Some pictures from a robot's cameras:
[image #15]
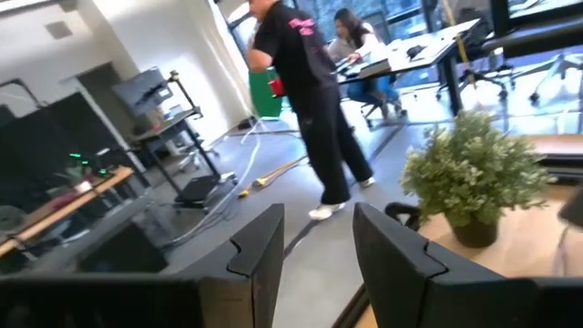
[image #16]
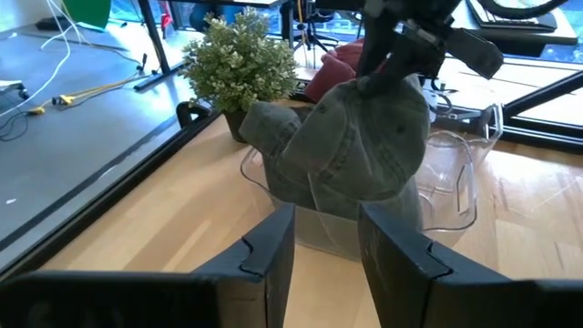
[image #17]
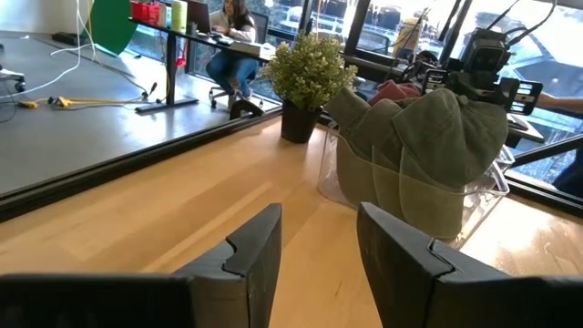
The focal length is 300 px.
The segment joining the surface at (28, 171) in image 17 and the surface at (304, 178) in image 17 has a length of two hundred fourteen centimetres.
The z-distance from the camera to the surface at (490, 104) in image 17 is forty-five centimetres.
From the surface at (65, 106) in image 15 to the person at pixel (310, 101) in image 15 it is three hundred sixteen centimetres.
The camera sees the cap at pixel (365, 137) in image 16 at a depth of thirty centimetres.
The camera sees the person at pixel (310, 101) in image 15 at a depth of one hundred eighty-seven centimetres.
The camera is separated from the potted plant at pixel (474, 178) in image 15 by thirty-eight centimetres.
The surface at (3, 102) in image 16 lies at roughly two hundred eighty-one centimetres from the camera.
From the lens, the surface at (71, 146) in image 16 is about two hundred twenty-six centimetres away.
